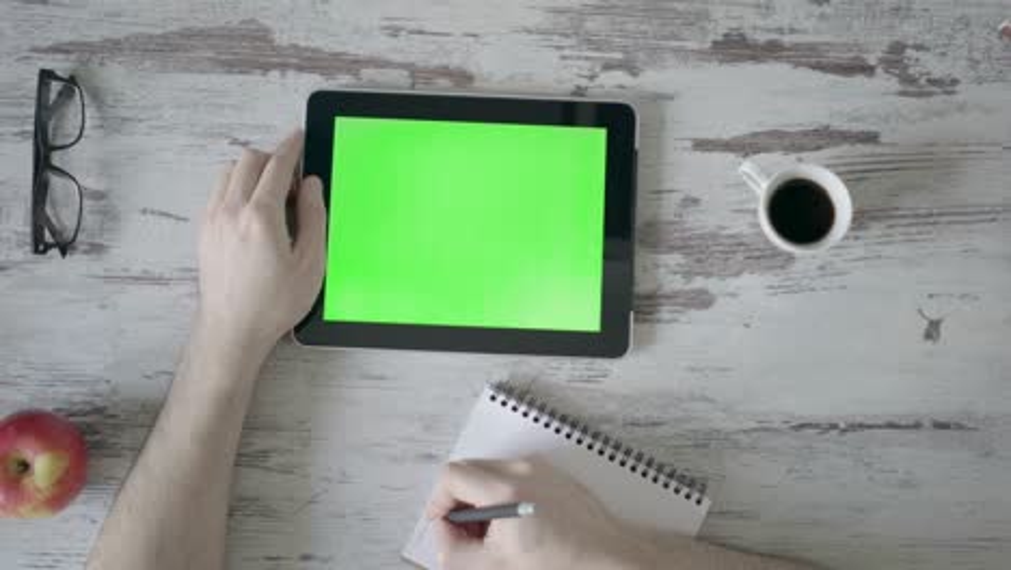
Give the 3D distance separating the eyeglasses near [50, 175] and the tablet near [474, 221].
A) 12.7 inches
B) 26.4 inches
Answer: A
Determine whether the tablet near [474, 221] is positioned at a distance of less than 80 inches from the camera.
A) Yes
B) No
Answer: A
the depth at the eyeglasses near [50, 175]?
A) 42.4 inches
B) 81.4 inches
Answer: A
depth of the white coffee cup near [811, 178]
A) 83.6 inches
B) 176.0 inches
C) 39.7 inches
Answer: C
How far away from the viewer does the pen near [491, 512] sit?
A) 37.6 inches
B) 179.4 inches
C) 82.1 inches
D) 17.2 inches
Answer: A
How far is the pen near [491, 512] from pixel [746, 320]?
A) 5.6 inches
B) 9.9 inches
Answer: B
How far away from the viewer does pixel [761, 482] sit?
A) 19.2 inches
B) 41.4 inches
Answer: B
